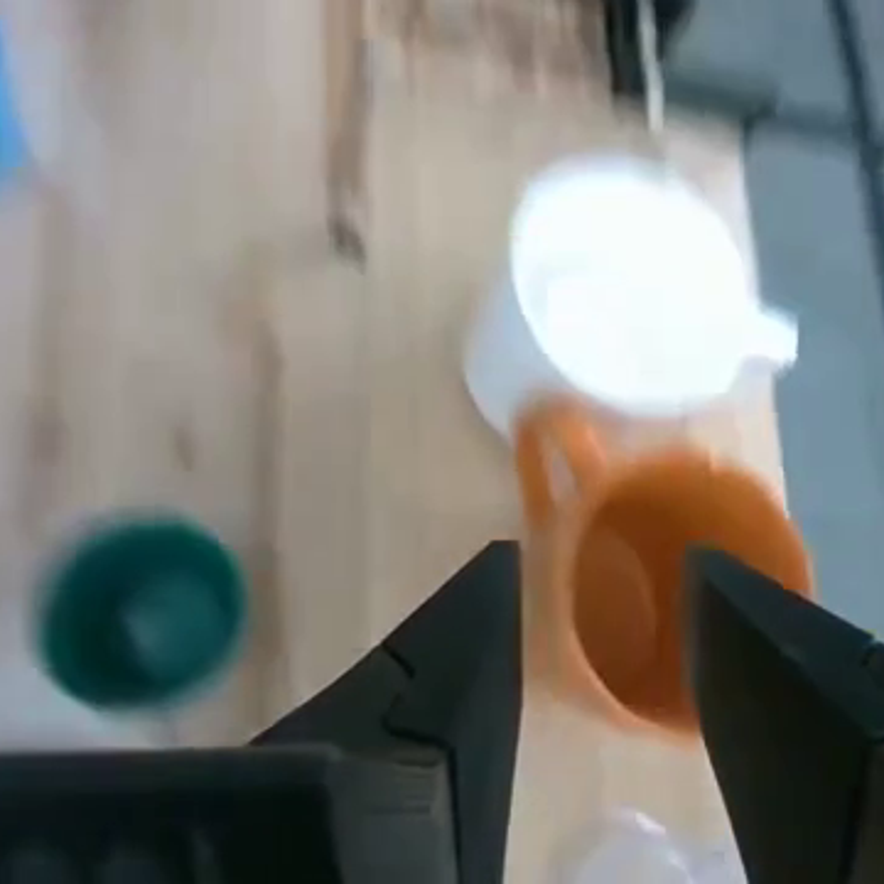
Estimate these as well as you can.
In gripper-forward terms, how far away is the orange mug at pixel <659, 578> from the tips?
16.1 cm or so.
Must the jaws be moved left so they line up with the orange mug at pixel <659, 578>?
No
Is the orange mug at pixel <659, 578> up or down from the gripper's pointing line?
Go down.
